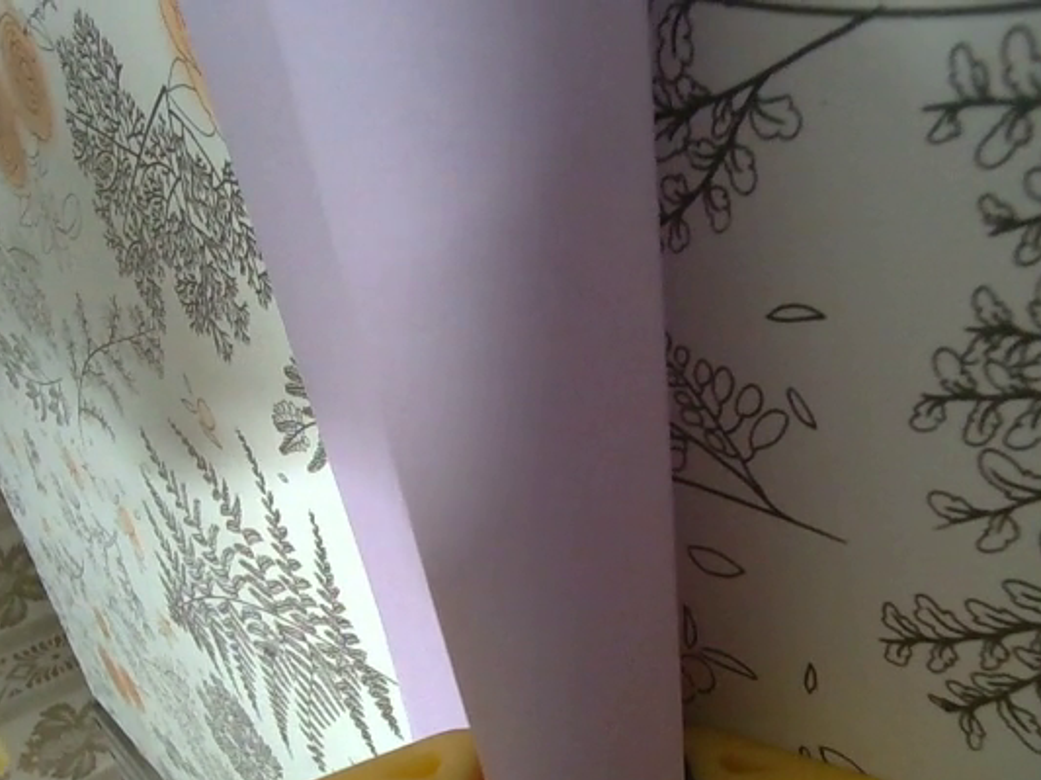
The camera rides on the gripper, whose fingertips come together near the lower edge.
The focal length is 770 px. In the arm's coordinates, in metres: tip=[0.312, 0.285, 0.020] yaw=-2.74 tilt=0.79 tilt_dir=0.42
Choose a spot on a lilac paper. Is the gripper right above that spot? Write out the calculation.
Lilac paper: pixel (446, 157)
Spot straight below the gripper: (626, 723)
Offset right in the picture ~ 0.009 m (as if seen from straight overhead; perspective puts the point's pixel left of the landing spot)
Offset up in the picture ~ 0.069 m
Picture right, in the arm's axes = (cos(yaw), sin(yaw)) = (cos(-2.74), sin(-2.74)) = (-0.920, -0.391)
Picture up, in the arm's axes = (-sin(yaw), cos(yaw)) = (0.391, -0.920)
Move = offset right * picture right + offset up * picture up = 0.009 * (-0.920, -0.391) + 0.069 * (0.391, -0.920) = (0.019, -0.067) m
Target = tip + move = (0.312, 0.285) + (0.019, -0.067) = (0.331, 0.218) m
Length of the move = sqrt(0.019**2 + (-0.067)**2) = 0.070 m
Lined up (within 0.02 m)? 0.070 >= 0.02, so no
